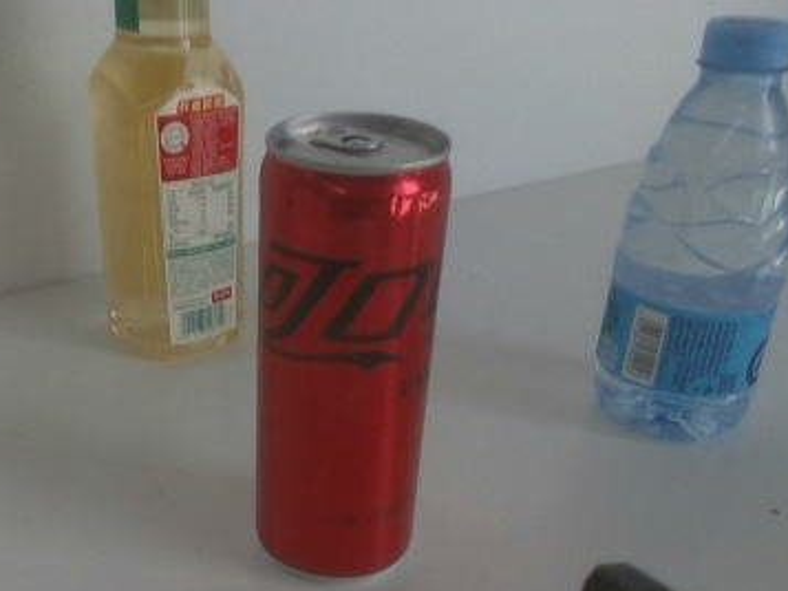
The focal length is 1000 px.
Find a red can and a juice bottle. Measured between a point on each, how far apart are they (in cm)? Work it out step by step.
Red can: pixel (347, 342), depth ≈ 29.3 cm
Juice bottle: pixel (166, 188), depth ≈ 44.5 cm
Offset across the image ≈ 10.2 cm
Depth offset = 44.5 - 29.3 = 15.2 cm
Total distance = sqrt(offset across the image^2 + depth offset^2) = sqrt(10.2^2 + 15.2^2) = 18.3 cm
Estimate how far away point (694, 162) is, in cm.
38.4
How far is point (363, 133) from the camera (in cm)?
29.3
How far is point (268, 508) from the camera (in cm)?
34.5
